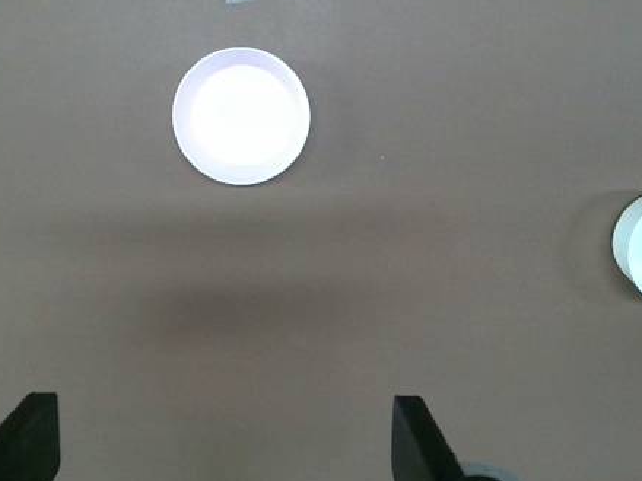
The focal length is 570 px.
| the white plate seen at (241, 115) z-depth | 21 in. |
